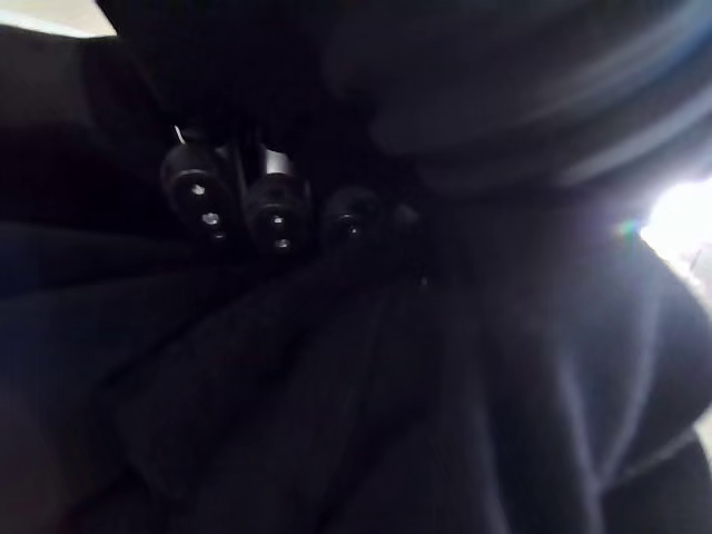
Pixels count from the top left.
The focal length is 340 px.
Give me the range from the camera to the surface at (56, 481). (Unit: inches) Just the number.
2.8
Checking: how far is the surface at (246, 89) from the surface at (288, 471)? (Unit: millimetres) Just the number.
76
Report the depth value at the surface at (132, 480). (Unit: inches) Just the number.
2.8
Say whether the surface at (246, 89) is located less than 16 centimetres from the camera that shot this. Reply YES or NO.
YES
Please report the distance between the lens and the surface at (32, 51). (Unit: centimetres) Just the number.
10.9
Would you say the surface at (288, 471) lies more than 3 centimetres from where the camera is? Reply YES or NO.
YES
